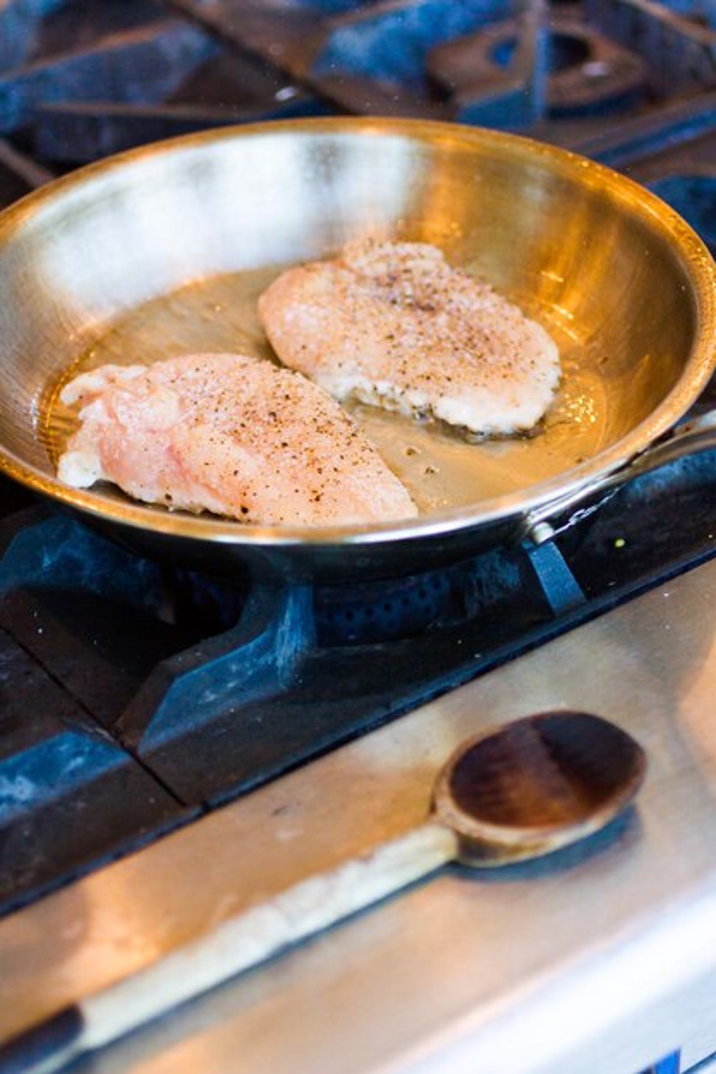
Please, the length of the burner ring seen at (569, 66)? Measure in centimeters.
11.1cm
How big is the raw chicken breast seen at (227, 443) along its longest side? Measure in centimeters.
13.6cm
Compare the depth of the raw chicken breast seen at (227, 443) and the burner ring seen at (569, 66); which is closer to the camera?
the raw chicken breast
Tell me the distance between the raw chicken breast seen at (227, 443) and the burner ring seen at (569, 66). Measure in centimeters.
41.0cm
